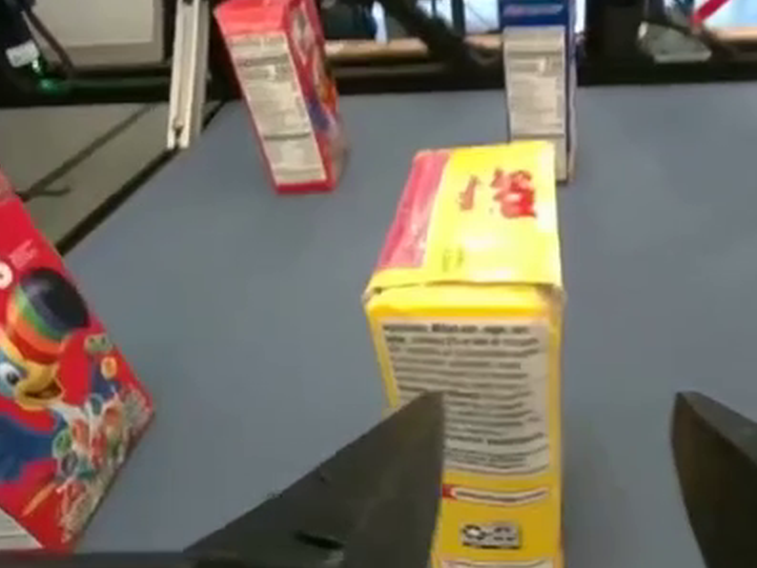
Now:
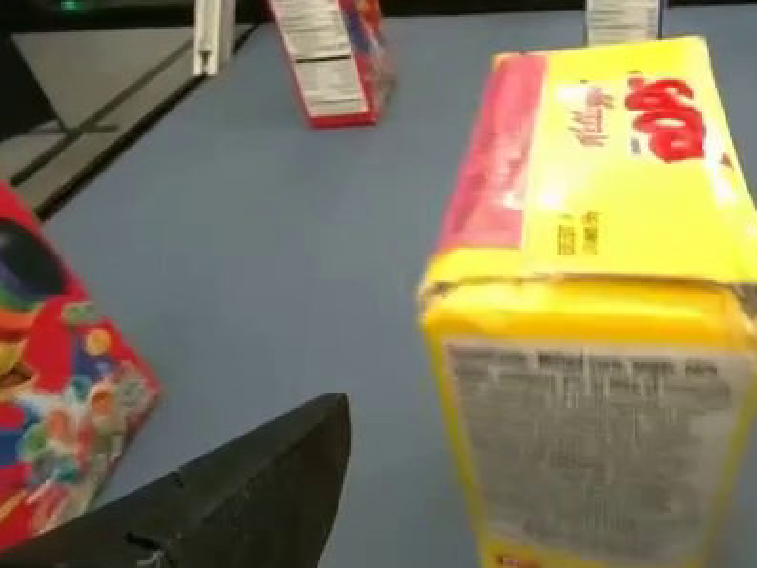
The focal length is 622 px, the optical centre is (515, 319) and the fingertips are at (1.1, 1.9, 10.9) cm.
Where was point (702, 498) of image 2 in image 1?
[539, 415]
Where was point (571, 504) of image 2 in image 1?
[462, 427]
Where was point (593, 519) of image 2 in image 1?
[478, 438]
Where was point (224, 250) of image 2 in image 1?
[204, 297]
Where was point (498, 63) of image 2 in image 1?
[417, 159]
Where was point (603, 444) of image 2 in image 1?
[474, 380]
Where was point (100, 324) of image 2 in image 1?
[111, 354]
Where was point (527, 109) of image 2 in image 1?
[431, 190]
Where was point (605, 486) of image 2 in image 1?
[480, 410]
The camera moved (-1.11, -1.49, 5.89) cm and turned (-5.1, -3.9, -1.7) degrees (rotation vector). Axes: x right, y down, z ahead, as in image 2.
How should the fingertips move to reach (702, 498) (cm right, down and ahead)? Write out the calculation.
Same point in image 1: (539, 415)
Lens distortion: small
Corrected for the turn = (539, 415) rotated by (5.1, 3.9, 1.7) degrees = (579, 361)
Disparity in y = 361 - 498 = -137 px
Pixels from centre = 361 - 319 = 42 px
Depth = (focal length * move down - pixels from centre * move ahead) / disparity = (622 * (-1.49) - 42 * 5.89) / (-137) = (-926.78 - 247.38) / (-137) = -1174.16 / (-137) = 8.6 cm
Right of the camera = (x - centre x) * depth / focal length = (702 - 515) * 8.6 / 622 = 2.6 cm
Down from the camera = (y - centre y) * depth / focal length = (498 - 319) * 8.6 / 622 = 2.5 cm
From the fingertips = (right, down, depth) - fingertips = (2.6, 2.5, 8.6) - (1.1, 1.9, 10.9) = (1.5, 0.6, -2.3) cm
Between the fingers? yes
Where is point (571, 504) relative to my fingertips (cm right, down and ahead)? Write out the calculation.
Same point in image 1: (462, 427)
Lens distortion: small
Corrected for the turn = (462, 427) rotated by (5.1, 3.9, 1.7) degrees = (503, 369)
Disparity in y = 369 - 504 = -135 px
Pixels from centre = 369 - 319 = 50 px
Depth = (focal length * move down - pixels from centre * move ahead) / disparity = (622 * (-1.49) - 50 * 5.89) / (-135) = (-926.78 - 294.5) / (-135) = -1221.28 / (-135) = 9.0 cm
Right of the camera = (x - centre x) * depth / focal length = (571 - 515) * 9.0 / 622 = 0.8 cm
Down from the camera = (y - centre y) * depth / focal length = (504 - 319) * 9.0 / 622 = 2.7 cm
From the fingertips = (right, down, depth) - fingertips = (0.8, 2.7, 9.0) - (1.1, 1.9, 10.9) = (-0.3, 0.8, -1.9) cm
Between the fingers? yes
